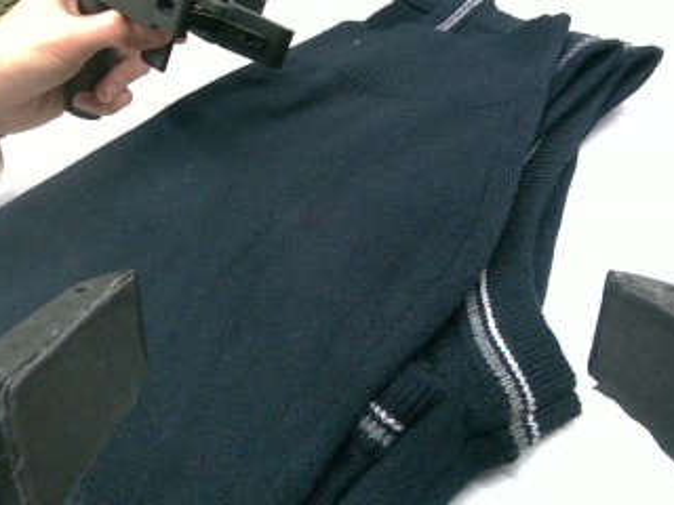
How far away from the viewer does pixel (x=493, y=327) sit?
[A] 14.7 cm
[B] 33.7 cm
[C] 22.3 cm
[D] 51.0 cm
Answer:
A
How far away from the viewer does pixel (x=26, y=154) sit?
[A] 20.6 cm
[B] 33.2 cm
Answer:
B
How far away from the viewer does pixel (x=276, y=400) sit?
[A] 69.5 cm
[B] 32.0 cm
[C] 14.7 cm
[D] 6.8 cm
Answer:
C
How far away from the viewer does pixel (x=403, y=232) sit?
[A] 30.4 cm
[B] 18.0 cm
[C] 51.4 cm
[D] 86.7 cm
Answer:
B
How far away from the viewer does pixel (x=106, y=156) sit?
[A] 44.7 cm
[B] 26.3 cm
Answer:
B
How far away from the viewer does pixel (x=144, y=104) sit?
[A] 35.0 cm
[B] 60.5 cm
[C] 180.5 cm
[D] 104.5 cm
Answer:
A
